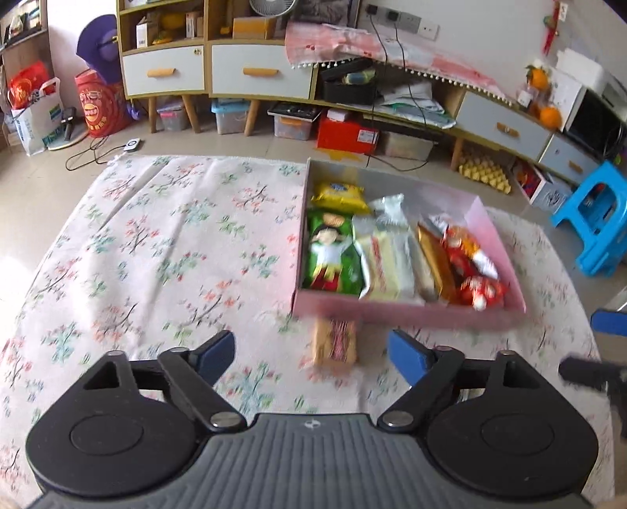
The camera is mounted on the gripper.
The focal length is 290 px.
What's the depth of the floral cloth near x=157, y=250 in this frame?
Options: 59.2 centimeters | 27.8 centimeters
27.8 centimeters
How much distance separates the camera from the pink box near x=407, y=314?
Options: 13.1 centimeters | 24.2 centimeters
24.2 centimeters
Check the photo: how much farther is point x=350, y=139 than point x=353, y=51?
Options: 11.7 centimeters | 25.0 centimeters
25.0 centimeters
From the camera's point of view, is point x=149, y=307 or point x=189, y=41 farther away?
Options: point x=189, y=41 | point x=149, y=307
point x=189, y=41
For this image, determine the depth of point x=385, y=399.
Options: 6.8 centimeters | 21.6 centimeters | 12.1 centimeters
21.6 centimeters
